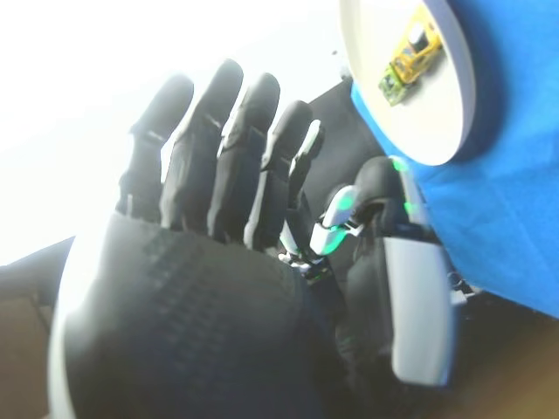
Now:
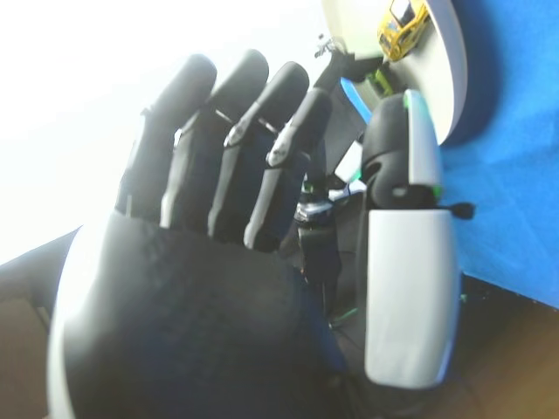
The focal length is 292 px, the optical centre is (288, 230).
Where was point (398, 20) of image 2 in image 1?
[413, 46]
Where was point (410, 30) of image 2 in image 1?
[424, 56]
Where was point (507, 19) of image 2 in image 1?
[512, 50]
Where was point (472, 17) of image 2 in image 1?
[481, 47]
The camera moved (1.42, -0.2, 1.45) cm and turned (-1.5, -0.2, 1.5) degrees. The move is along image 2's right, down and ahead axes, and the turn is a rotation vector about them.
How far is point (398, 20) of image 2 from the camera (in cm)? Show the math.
Same point in image 1: (413, 46)
Lens distortion: too large to triangulate
Estimated depth ≈ 17.3 cm
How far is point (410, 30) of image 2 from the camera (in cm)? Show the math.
Same point in image 1: (424, 56)
Lens distortion: too large to triangulate
Estimated depth ≈ 17.1 cm
